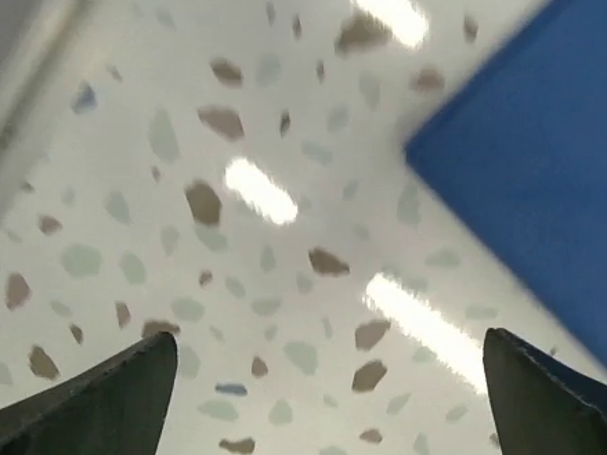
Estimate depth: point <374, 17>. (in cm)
21.7 centimeters
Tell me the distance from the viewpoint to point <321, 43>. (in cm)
22.4 centimeters
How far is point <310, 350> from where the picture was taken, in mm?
260 millimeters
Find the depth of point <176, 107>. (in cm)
24.3 centimeters
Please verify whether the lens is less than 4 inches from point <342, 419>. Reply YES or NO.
NO
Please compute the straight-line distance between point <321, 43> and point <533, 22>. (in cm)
8.4 centimeters
